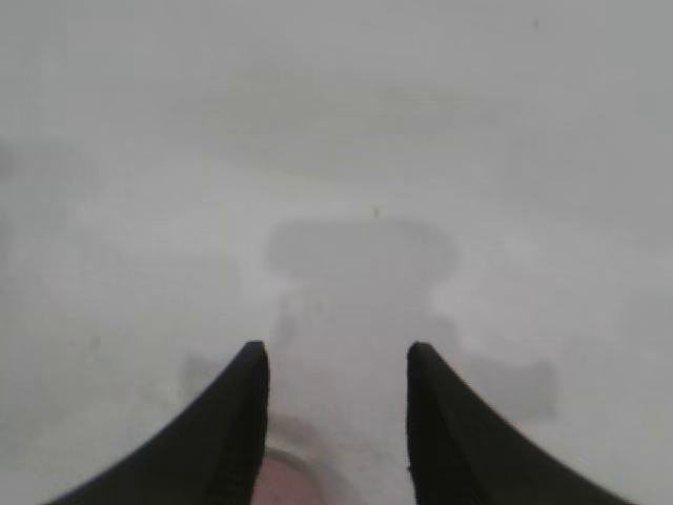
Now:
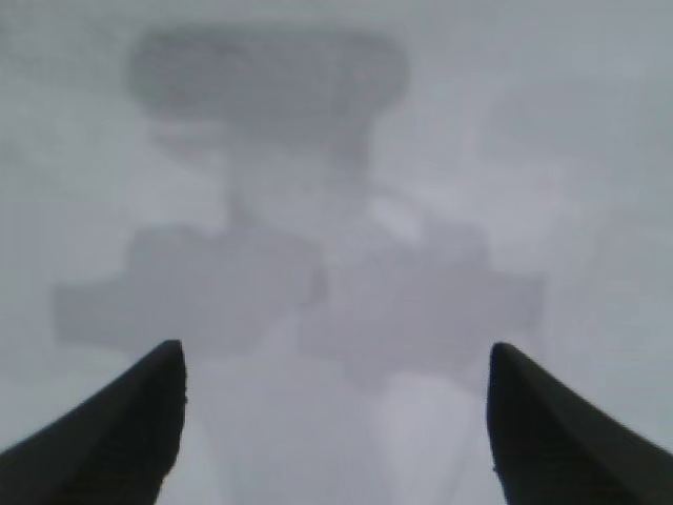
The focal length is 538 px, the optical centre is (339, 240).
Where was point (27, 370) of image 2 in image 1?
out of view
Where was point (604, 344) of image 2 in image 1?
out of view
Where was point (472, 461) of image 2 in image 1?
out of view
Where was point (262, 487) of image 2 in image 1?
out of view
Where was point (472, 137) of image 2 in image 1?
out of view
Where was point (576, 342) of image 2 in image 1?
out of view
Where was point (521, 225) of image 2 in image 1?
out of view
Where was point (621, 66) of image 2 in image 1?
out of view
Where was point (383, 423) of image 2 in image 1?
out of view
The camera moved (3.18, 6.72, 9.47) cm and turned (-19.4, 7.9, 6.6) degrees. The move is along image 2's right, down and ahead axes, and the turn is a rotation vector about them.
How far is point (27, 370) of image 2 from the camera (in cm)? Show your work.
Match in image 1: out of view, so can't triangulate
Depth by eye ≈ 19.0 cm
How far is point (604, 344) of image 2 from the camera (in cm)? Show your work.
Match in image 1: out of view, so can't triangulate
Depth by eye ≈ 20.6 cm
